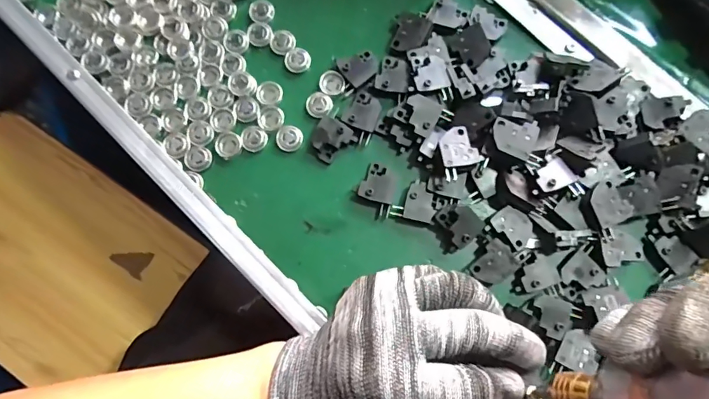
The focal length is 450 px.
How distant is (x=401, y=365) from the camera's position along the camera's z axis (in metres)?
0.194

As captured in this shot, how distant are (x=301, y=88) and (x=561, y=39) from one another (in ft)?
0.630

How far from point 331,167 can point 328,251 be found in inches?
2.31

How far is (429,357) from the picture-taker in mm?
199

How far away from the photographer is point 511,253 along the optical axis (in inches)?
11.42

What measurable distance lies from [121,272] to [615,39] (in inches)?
21.31

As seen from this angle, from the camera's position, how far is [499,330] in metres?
0.203

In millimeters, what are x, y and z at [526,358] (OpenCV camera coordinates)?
(81, 75, 212)

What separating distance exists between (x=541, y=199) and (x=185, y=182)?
0.237 metres

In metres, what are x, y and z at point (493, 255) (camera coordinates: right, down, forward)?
(0.090, 0.036, 0.289)

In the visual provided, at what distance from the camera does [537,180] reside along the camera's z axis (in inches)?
11.31

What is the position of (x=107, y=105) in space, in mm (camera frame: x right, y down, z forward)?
(-172, -66, 311)

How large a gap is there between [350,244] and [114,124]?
7.20 inches

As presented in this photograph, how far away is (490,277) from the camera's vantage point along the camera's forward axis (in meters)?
0.290

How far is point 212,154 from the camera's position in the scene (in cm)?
31.3

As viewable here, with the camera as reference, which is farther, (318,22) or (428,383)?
(318,22)

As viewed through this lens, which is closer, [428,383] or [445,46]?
[428,383]

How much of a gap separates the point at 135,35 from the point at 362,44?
0.539 ft

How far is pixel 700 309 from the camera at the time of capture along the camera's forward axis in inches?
5.09

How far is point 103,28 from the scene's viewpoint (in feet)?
1.064

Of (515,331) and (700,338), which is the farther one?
(515,331)

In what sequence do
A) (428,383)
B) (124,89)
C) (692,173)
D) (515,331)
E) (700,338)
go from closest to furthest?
1. (700,338)
2. (428,383)
3. (515,331)
4. (692,173)
5. (124,89)

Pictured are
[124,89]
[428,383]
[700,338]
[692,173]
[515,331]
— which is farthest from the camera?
[124,89]
